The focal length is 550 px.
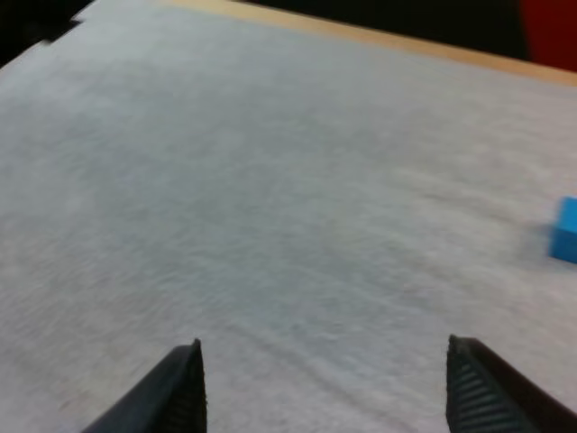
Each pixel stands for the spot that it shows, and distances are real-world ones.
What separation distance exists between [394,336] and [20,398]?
1.044 ft

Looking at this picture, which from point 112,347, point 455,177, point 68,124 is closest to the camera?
point 112,347

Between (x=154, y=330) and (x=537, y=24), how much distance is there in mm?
831

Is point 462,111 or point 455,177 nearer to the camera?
point 455,177

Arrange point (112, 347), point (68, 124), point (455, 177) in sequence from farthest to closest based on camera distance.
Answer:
point (68, 124) → point (455, 177) → point (112, 347)

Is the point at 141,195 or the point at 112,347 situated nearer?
the point at 112,347

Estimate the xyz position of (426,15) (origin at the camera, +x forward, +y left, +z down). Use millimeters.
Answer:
(1026, -244, -388)

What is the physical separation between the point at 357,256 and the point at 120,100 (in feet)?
1.304

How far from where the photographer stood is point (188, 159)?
632mm

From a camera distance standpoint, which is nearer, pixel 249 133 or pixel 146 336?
pixel 146 336

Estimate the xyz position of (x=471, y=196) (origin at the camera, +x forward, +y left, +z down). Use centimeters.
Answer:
(55.3, -17.7, -2.9)

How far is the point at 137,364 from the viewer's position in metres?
0.472

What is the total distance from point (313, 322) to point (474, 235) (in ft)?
0.578

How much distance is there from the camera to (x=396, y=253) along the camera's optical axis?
517 millimetres

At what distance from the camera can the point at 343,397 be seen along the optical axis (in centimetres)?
43.6

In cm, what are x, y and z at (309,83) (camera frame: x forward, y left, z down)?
(70.1, -1.9, -18.0)

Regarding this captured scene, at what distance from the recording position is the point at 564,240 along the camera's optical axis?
478mm

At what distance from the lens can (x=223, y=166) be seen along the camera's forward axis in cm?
61.8

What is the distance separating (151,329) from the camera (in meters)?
0.493

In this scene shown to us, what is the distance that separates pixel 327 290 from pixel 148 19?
1.868ft

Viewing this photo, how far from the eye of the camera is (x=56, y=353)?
48.8cm

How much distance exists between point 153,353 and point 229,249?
0.401ft

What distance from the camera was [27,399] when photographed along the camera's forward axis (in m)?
0.463
